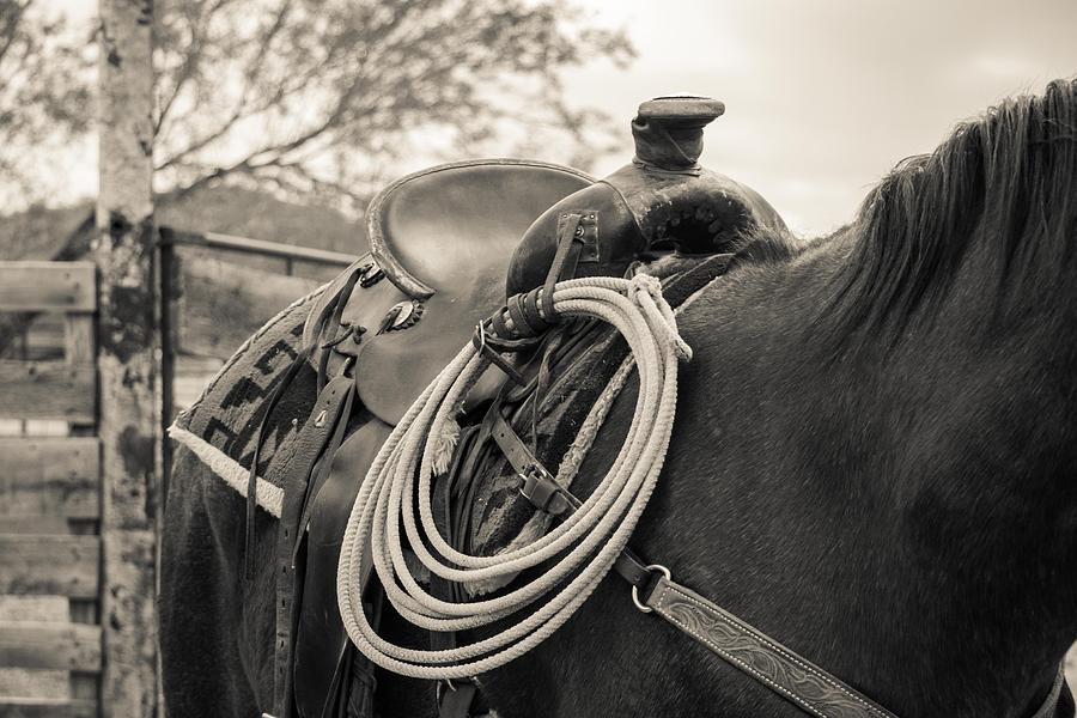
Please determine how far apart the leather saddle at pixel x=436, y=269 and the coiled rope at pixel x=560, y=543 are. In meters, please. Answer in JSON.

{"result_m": 0.57}

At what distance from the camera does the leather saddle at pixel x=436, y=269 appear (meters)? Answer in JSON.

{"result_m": 2.16}

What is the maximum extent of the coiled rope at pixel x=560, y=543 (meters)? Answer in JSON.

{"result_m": 0.45}

